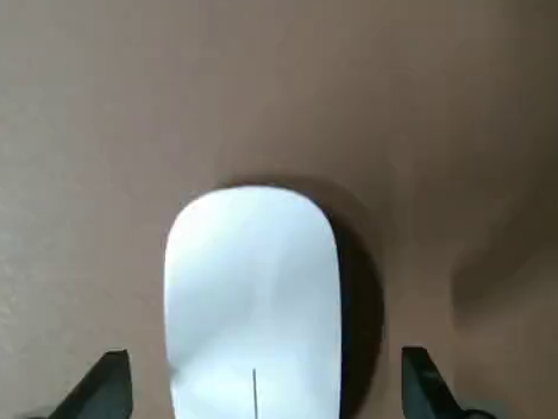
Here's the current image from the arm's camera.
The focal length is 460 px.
**Question:** Can you tell how far the mouse is from the camera? Use cm. If it isn't there, say 'not visible'.
**Answer:** about 15.2 cm

